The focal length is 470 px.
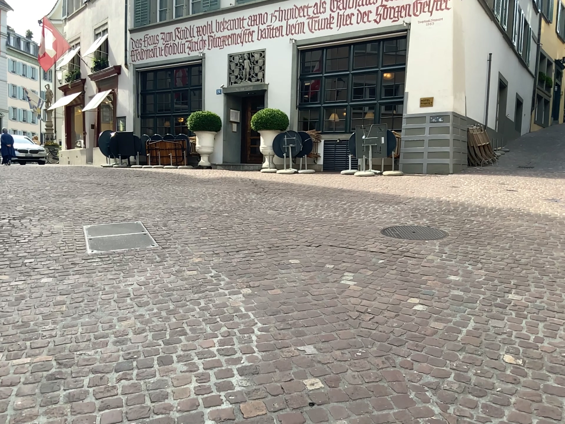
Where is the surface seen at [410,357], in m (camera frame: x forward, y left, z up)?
(2.56, -0.72, -0.79)

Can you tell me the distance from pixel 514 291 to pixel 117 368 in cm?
280

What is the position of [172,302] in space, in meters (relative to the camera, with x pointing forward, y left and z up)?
(3.31, 0.74, -0.63)

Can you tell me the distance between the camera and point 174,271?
4016mm

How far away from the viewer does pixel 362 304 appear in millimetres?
3295

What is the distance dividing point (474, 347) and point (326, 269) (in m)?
1.59

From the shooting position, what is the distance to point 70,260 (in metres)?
4.33

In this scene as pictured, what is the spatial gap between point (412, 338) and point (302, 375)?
0.79 meters

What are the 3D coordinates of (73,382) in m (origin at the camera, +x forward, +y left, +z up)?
(2.30, 1.00, -0.83)

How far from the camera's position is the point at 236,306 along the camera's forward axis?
3.24 m

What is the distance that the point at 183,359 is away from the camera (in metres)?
2.52

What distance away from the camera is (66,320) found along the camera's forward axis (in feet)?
9.84

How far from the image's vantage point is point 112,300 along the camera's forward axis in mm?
3342

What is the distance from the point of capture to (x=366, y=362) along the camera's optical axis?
2.52m

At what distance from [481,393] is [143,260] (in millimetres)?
3101

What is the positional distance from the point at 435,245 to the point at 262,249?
176 cm

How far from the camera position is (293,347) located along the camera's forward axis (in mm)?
2689
